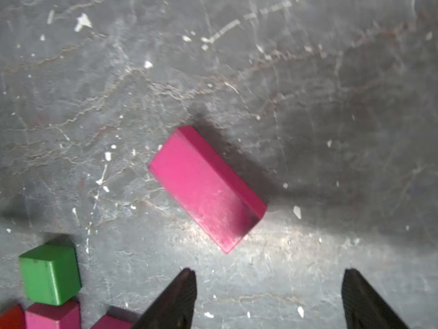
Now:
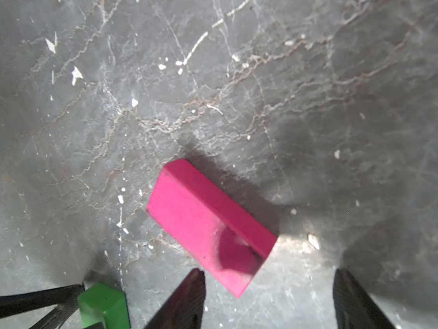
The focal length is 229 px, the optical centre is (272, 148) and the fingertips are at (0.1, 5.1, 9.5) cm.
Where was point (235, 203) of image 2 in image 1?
[234, 172]
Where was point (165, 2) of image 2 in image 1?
out of view
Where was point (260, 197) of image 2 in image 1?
[258, 170]
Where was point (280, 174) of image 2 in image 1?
[279, 153]
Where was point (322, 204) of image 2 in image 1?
[310, 181]
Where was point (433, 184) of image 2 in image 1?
[392, 175]
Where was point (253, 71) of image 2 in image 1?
[273, 63]
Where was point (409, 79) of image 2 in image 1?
[390, 97]
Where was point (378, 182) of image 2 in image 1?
[355, 169]
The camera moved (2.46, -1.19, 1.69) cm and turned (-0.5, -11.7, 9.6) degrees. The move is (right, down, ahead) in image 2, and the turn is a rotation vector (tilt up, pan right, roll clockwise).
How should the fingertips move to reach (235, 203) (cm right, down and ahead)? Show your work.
Match in image 1: (234, 172)
Lens distortion: small
Corrected for the turn = (234, 172) rotated by (0.5, 11.7, -9.6) degrees = (285, 172)
Shift in x = 285 − 235 = 50 px
Pixels from centre = 285 − 272 = 13 px
Depth = (focal length × move right − pixels from centre × move ahead) / shift = (229 × 2.46 − 13 × 1.69) / 50 = (563.34 − 21.97) / 50 = 541.37 / 50 = 10.8 cm
Right of the camera ≈ -1.7 cm
Down from the camera ≈ 2.4 cm
Offset = (right, down, depth) − fingertips = (-1.7, 2.4, 10.8) − (0.1, 5.1, 9.5) = (-1.8, -2.7, 1.3) cm
Would closing now pinch that exact spot? no
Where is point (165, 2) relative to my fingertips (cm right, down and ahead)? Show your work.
Match in image 1: out of view, so can't triangulate
Depth ≈ 10.1 cm
Right of the camera ≈ -4.7 cm
Down from the camera ≈ -6.0 cm
Offset = (right, down, depth) − fingertips = (-4.7, -6.0, 10.1) − (0.1, 5.1, 9.5) = (-4.8, -11.1, 0.6) cm
Would closing now pinch that exact spot? no
